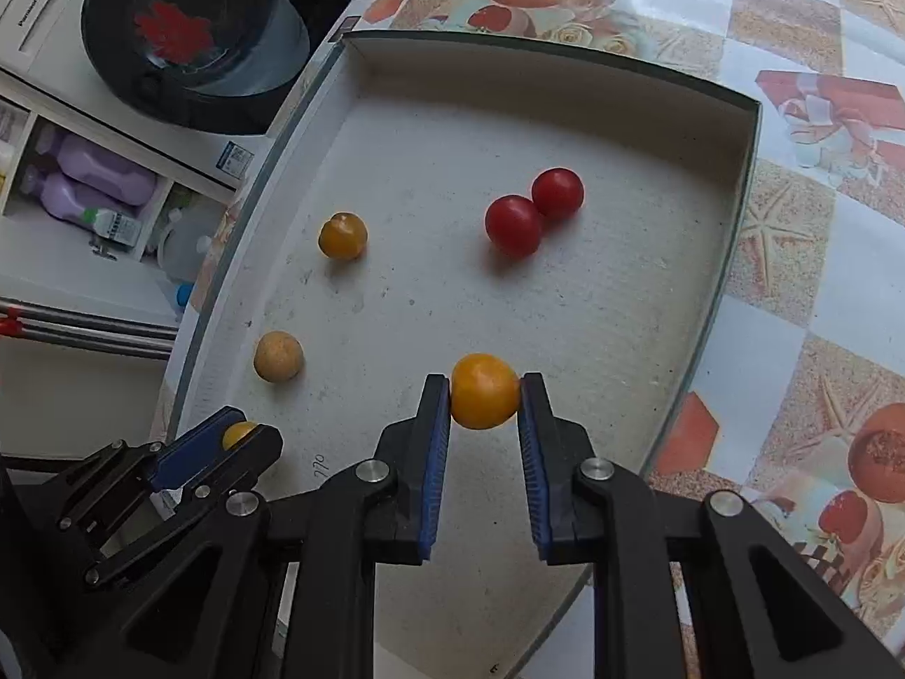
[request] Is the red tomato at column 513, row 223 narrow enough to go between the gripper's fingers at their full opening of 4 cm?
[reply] yep
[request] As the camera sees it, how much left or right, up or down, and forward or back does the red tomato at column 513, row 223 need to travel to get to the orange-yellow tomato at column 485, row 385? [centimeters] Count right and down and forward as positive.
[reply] [-1.0, 4.8, -4.6]
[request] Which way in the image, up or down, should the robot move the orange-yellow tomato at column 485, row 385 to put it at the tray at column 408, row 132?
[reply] up
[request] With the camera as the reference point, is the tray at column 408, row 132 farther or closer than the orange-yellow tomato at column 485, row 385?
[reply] farther
